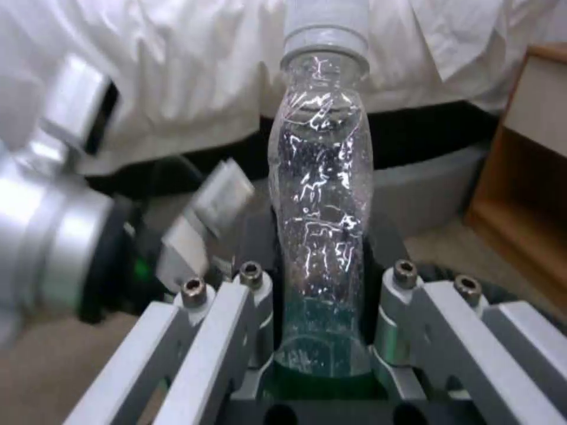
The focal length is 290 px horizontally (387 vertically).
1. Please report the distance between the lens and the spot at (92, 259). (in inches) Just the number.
7.0
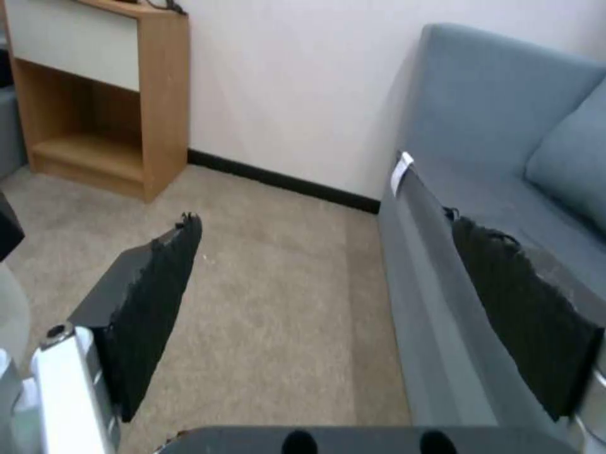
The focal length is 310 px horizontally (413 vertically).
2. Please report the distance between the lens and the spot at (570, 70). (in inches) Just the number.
37.4
